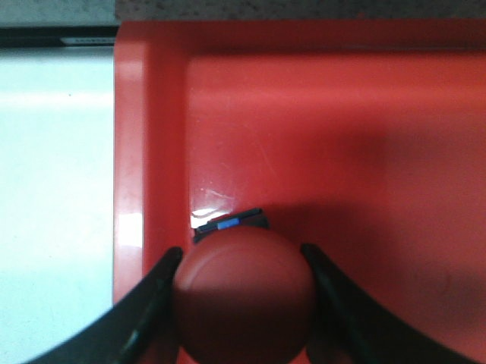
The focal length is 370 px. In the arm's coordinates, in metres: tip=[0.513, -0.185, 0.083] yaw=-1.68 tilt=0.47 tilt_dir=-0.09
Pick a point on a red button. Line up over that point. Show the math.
Red button: at (243, 296)
Going straight down, the gripper lands at: (250, 275)
Offset right in the picture: about -0.002 m
Offset up in the picture: about 0.000 m
Picture right, in the arm's axes = (cos(yaw), sin(yaw)) = (cos(-1.68), sin(-1.68)) = (-0.109, -0.994)
Picture up, in the arm's axes = (-sin(yaw), cos(yaw)) = (0.994, -0.109)
Move = offset right * picture right + offset up * picture up = -0.002 * (-0.109, -0.994) + 0.000 * (0.994, -0.109) = (0.000, 0.002) m
Target = tip + move = (0.513, -0.185) + (0.000, 0.002) = (0.513, -0.183) m
Length of the move = sqrt(0.000^2 + 0.002^2) = 0.002 m
Lined up to begin with (within 0.02 m)? 0.002 < 0.02, so yes
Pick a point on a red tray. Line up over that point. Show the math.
Red tray: at (342, 136)
Going straight down, the gripper lands at: (250, 275)
Offset right in the picture: about 0.043 m
Offset up in the picture: about 0.055 m
Picture right, in the arm's axes = (cos(yaw), sin(yaw)) = (cos(-1.68), sin(-1.68)) = (-0.109, -0.994)
Picture up, in the arm's axes = (-sin(yaw), cos(yaw)) = (0.994, -0.109)
Move = offset right * picture right + offset up * picture up = 0.043 * (-0.109, -0.994) + 0.055 * (0.994, -0.109) = (0.050, -0.049) m
Target = tip + move = (0.513, -0.185) + (0.050, -0.049) = (0.563, -0.234) m
Length of the move = sqrt(0.050^2 + (-0.049)^2) = 0.070 m
Lined up to begin with (within 0.02 m)? 0.070 >= 0.02, so no
